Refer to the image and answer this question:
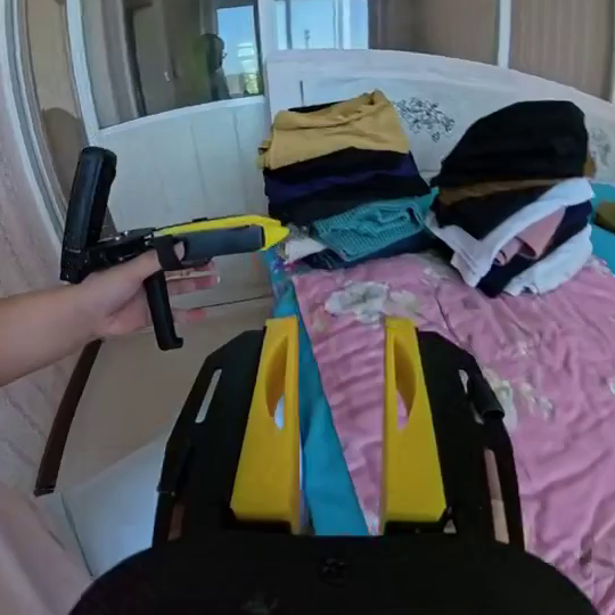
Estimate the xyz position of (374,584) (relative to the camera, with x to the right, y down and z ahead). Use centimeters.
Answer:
(1.0, 4.5, 3.9)

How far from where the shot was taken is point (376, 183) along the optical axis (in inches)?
25.56

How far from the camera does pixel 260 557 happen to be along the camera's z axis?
0.045 m

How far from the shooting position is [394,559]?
42 mm

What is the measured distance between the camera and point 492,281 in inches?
21.19

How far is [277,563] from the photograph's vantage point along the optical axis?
44 millimetres

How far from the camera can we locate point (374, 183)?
65.0cm

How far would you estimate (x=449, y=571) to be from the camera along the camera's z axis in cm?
3.9

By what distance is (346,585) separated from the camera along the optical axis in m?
0.039

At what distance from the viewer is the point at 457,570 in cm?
3.9

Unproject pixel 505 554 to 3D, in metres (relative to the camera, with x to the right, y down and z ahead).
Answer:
(0.034, 0.044, 0.039)
